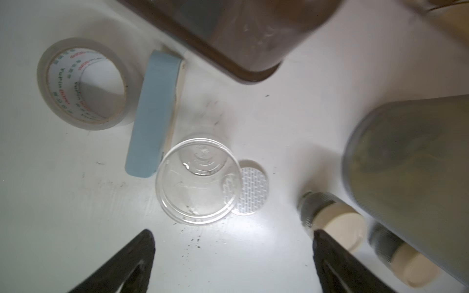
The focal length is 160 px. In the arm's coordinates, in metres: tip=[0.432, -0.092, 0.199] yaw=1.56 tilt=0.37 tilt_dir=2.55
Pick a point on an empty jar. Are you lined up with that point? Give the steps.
Empty jar: at (198, 182)
Where the gripper would land: (210, 160)
Offset right in the image ≈ -0.022 m
Offset up in the image ≈ -0.034 m
Image right, in the arm's axes = (cos(yaw), sin(yaw)) = (cos(1.56), sin(1.56)) = (0.011, 1.000)
Image up, in the arm's axes = (-sin(yaw), cos(yaw)) = (-1.000, 0.011)
Move = offset right * image right + offset up * image up = -0.022 * (0.011, 1.000) + (-0.034) * (-1.000, 0.011) = (0.034, -0.022) m
New position = tip + move = (0.432, -0.092) + (0.034, -0.022) = (0.466, -0.114) m
Length of the move = sqrt(0.034^2 + (-0.022)^2) = 0.040 m
Lined up (within 0.02 m)? 0.040 >= 0.02, so no
